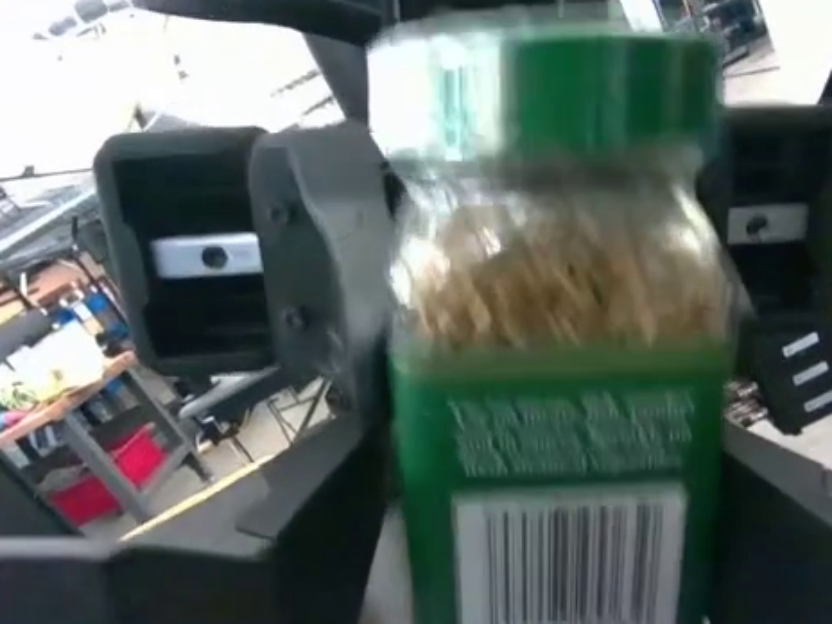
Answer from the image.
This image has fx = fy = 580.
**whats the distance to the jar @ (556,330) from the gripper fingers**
Distance is 1.7 in.

